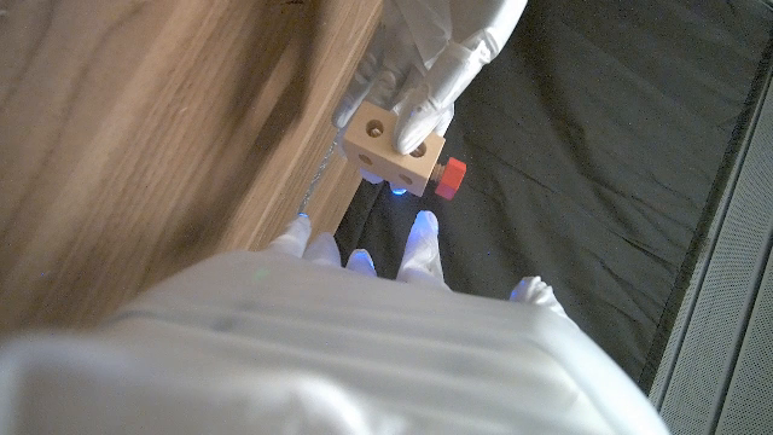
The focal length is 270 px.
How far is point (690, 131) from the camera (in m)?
0.70
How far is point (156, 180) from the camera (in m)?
0.17
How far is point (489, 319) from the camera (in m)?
0.07
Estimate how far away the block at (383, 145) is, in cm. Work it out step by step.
Actual size ≈ 6.7 cm
Edge pixels: (346, 127), (434, 170)
Apparent size = √((434 − 346)² + (170 − 127)²) = 98 px
Distance from the camera = focal length × actual size ÷ apparent size = 270 × 6.7 ÷ 98 = 18.5 cm
